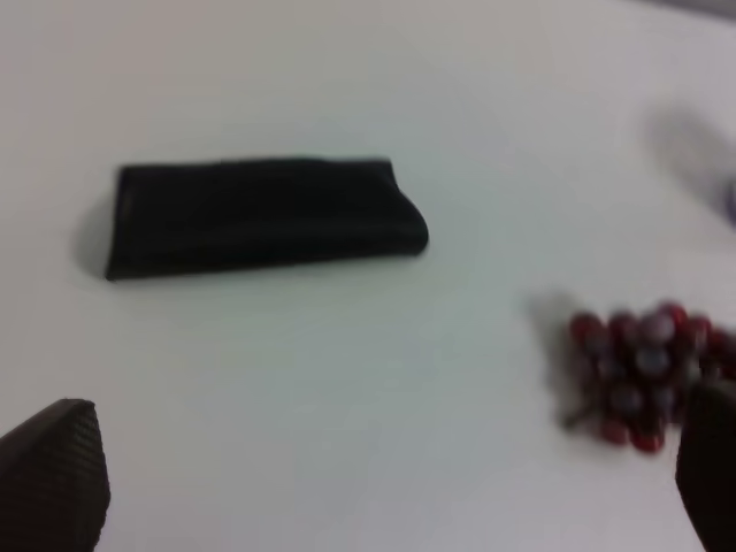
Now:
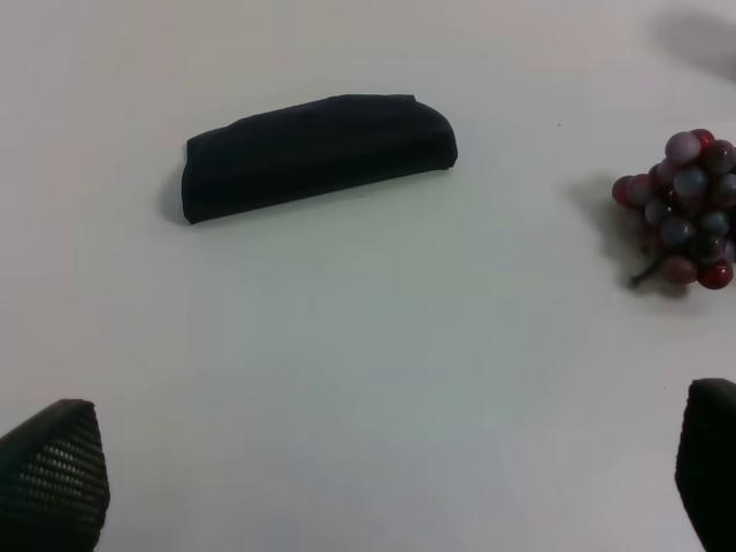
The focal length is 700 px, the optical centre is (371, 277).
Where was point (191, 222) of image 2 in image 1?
[111, 278]
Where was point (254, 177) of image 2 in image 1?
[200, 252]
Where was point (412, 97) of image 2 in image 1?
[389, 170]
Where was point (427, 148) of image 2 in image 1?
[397, 240]
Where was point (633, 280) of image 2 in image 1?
[568, 420]
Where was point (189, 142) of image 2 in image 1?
[122, 169]
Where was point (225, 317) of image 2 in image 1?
[145, 414]
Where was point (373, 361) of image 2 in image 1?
[301, 487]
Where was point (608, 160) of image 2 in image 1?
[571, 273]
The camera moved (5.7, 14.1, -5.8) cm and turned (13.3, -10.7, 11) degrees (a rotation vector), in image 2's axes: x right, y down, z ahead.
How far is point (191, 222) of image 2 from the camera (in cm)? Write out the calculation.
In image 1: (111, 278)
Lens distortion: small
Without the rotation = (111, 278) rotated by (-13.3, 10.7, -11) degrees = (265, 476)
Shift in y = 476 - 222 = 254 px
Pixels from centre = 476 - 277 = 199 px
Depth = (focal length · move down - pixels from centre · move ahead) / shift = (700 · 14.1 - 199 · (-5.8)) / 254 = (9870 - (-1154.2)) / 254 = 11024.2 / 254 = 43.4 cm
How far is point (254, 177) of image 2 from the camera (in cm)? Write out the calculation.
In image 1: (200, 252)
Lens distortion: small
Without the rotation = (200, 252) rotated by (-13.3, 10.7, -11) degrees = (345, 435)
Shift in y = 435 - 177 = 258 px
Pixels from centre = 435 - 277 = 158 px
Depth = (focal length · move down - pixels from centre · move ahead) / shift = (700 · 14.1 - 158 · (-5.8)) / 258 = (9870 - (-916.4)) / 258 = 10786.4 / 258 = 41.8 cm
